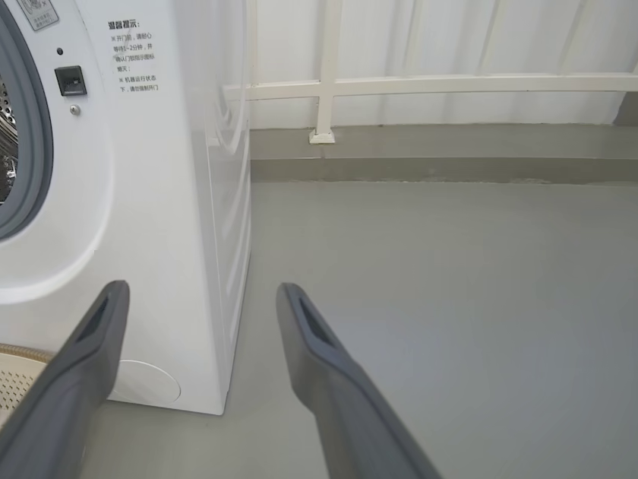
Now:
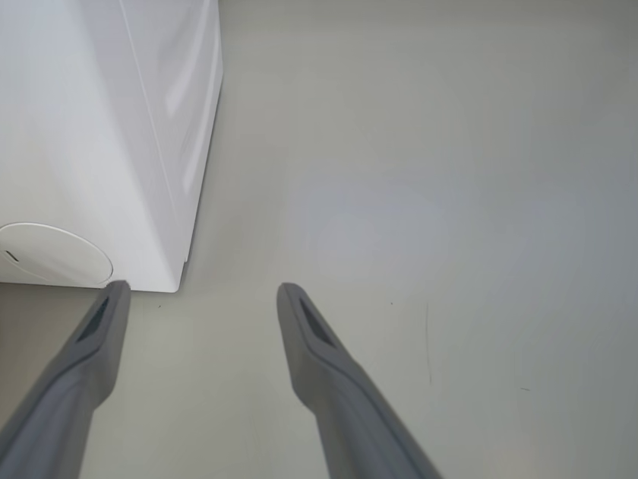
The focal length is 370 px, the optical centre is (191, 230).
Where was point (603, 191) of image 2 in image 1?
[534, 356]
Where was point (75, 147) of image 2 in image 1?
[182, 321]
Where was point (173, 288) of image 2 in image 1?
[219, 411]
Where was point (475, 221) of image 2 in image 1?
[438, 375]
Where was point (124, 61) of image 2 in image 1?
[214, 281]
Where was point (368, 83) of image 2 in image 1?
[360, 259]
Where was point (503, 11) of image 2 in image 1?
[462, 205]
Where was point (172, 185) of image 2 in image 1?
[225, 338]
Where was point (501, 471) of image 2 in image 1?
out of view
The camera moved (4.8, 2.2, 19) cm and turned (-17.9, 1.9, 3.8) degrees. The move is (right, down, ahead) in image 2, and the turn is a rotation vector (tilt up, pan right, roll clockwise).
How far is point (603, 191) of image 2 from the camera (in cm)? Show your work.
Same point in image 1: (534, 356)
Lens distortion: too large to triangulate
Depth by eye ≈ 37.6 cm
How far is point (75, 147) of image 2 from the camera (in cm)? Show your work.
Same point in image 1: (182, 321)
Lens distortion: small
Without the rotation = (182, 321) rotated by (17.9, -1.9, -3.8) degrees = (172, 204)
Disparity in x = 172 - 75 = 97 px
Pixels from centre = 172 - 191 = -19 px
Depth = (focal length × move right - pixels from centre × move ahead) / disparity = (370 × 4.8 - (-19) × 19) / 97 = (1776 - (-361)) / 97 = 2137 / 97 = 22.0 cm
